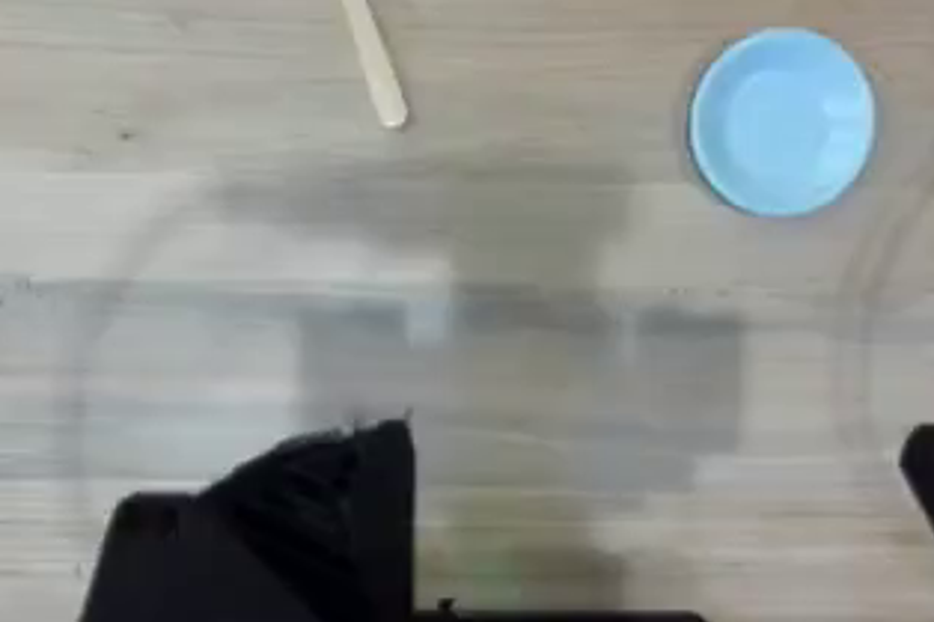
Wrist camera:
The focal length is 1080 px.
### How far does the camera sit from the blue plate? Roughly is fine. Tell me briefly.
Somewhere near 18 in.

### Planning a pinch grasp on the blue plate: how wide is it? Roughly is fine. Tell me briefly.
The blue plate: about 3 in.

